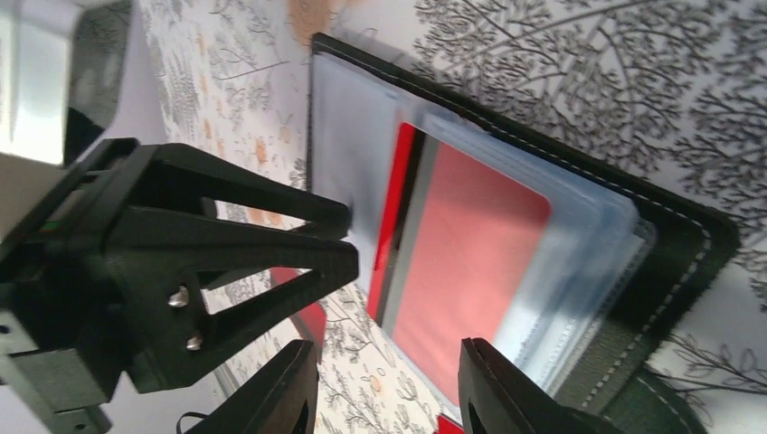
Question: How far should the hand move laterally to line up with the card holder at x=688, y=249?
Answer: Right 5.8 cm.

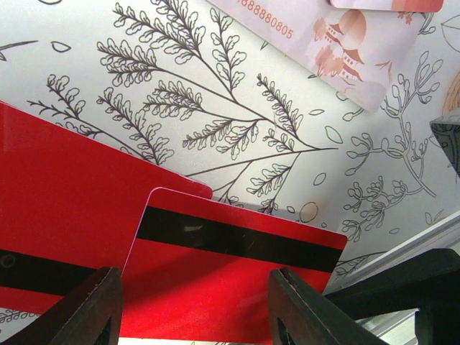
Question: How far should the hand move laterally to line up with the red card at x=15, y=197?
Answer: Left 4.7 cm.

